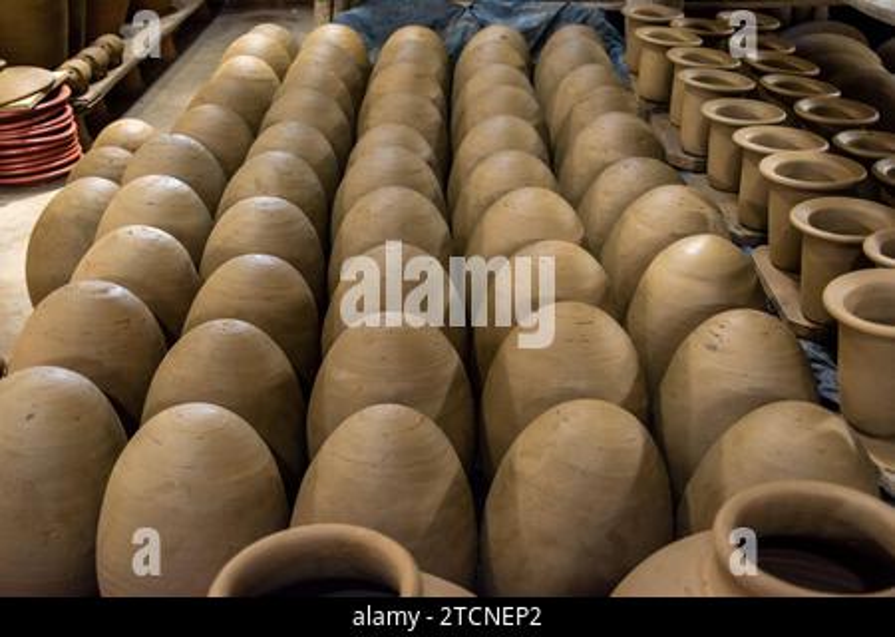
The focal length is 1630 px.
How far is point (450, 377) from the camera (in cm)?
199.2
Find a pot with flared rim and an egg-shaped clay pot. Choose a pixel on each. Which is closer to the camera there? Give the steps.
Pot with flared rim: at (796, 190), depth ~ 225.0 cm
Egg-shaped clay pot: at (575, 504), depth ~ 174.0 cm
Comparison: 174.0 < 225.0
Closer: egg-shaped clay pot
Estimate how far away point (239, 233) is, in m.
2.36
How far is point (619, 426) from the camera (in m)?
1.76
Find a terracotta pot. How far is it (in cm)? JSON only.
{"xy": [329, 566], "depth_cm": 152.4}
